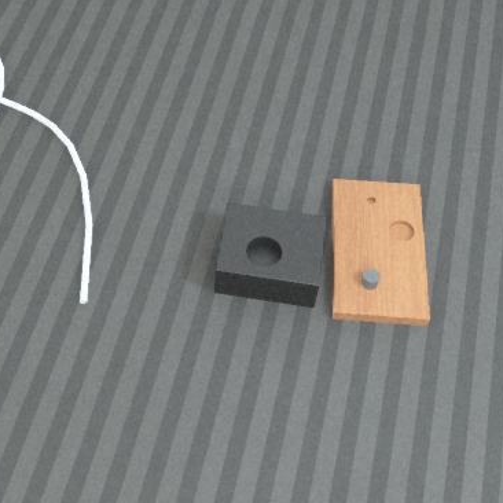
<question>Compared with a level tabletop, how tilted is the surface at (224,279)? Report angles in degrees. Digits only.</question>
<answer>90</answer>
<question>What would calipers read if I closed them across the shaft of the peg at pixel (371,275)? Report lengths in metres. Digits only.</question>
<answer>0.01</answer>
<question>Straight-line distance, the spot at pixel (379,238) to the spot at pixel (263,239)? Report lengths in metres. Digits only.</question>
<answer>0.08</answer>
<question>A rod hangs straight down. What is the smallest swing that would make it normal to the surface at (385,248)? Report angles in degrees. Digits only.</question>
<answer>0</answer>
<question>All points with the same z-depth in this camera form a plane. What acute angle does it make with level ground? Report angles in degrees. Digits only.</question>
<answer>33</answer>
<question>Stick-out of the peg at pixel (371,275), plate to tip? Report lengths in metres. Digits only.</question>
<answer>0.01</answer>
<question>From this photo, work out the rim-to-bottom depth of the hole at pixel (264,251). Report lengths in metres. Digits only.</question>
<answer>0.01</answer>
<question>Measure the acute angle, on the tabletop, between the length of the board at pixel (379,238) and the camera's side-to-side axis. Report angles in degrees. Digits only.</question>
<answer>87</answer>
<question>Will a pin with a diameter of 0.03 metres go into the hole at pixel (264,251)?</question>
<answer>no</answer>
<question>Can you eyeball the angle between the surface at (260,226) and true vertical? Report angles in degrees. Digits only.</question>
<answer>90</answer>
